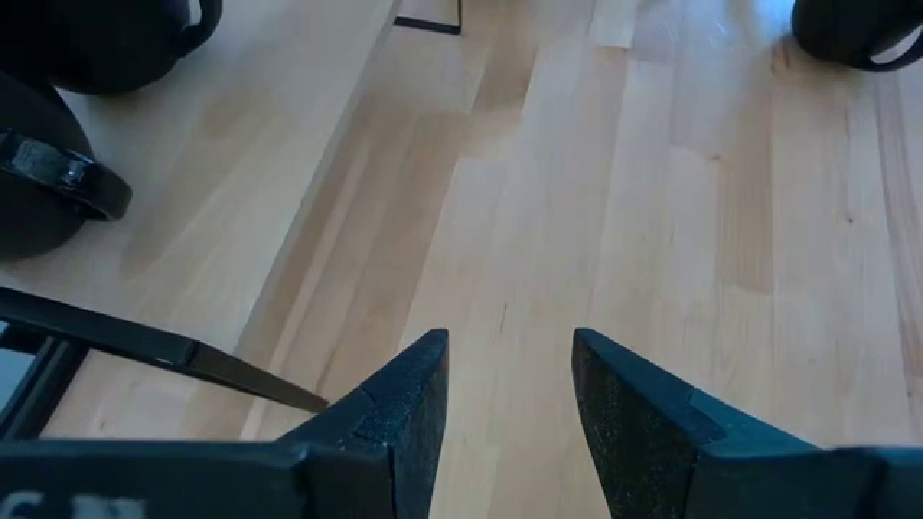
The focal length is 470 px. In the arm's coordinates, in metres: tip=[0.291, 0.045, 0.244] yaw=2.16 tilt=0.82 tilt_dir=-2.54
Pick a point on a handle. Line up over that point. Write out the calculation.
Handle: at (65, 172)
Going straight down, the gripper lands at: (486, 452)
Error right in the picture ≈ -0.180 m
Error up in the picture ≈ 0.090 m
Picture right, in the arm's axes = (cos(yaw), sin(yaw)) = (cos(2.16), sin(2.16)) = (-0.556, 0.831)
Picture up, in the arm's axes = (-sin(yaw), cos(yaw)) = (-0.831, -0.556)
Move = error right * picture right + error up * picture up = -0.180 * (-0.556, 0.831) + 0.090 * (-0.831, -0.556) = (0.025, -0.200) m
Goal = tip + move = (0.291, 0.045) + (0.025, -0.200) = (0.316, -0.155) m
Length of the move = sqrt(0.025^2 + (-0.200)^2) = 0.202 m
Lined up already (within 0.02 m)? 0.202 >= 0.02, so no
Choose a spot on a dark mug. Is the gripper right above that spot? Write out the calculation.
Dark mug: at (117, 42)
Going straight down, the gripper lands at: (486, 452)
Error right in the picture ≈ -0.193 m
Error up in the picture ≈ 0.179 m
Picture right, in the arm's axes = (cos(yaw), sin(yaw)) = (cos(2.16), sin(2.16)) = (-0.556, 0.831)
Picture up, in the arm's axes = (-sin(yaw), cos(yaw)) = (-0.831, -0.556)
Move = error right * picture right + error up * picture up = -0.193 * (-0.556, 0.831) + 0.179 * (-0.831, -0.556) = (-0.041, -0.260) m
Goal = tip + move = (0.291, 0.045) + (-0.041, -0.260) = (0.250, -0.215) m
Length of the move = sqrt((-0.041)^2 + (-0.260)^2) = 0.263 m
Lined up (within 0.02 m)? 0.263 >= 0.02, so no
